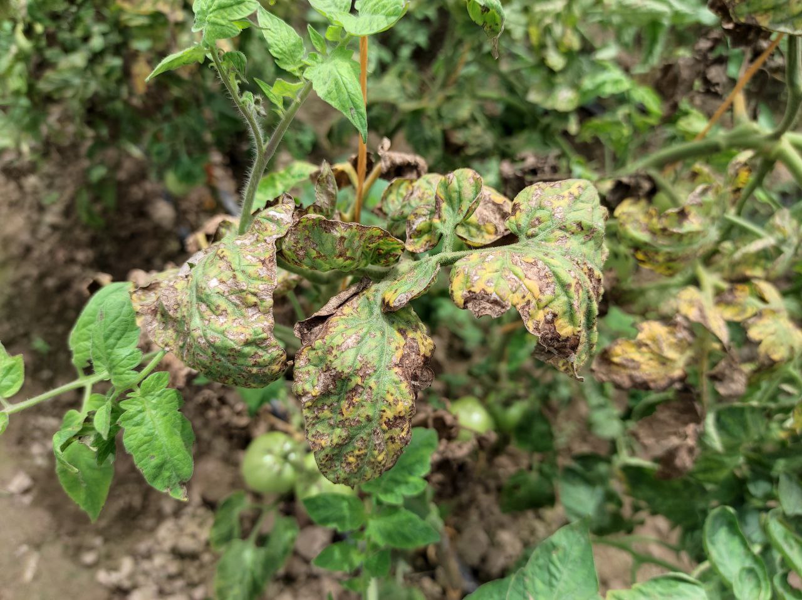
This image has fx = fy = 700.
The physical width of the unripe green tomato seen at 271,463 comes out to 4.1cm.
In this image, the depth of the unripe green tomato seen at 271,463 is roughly 46.2cm.
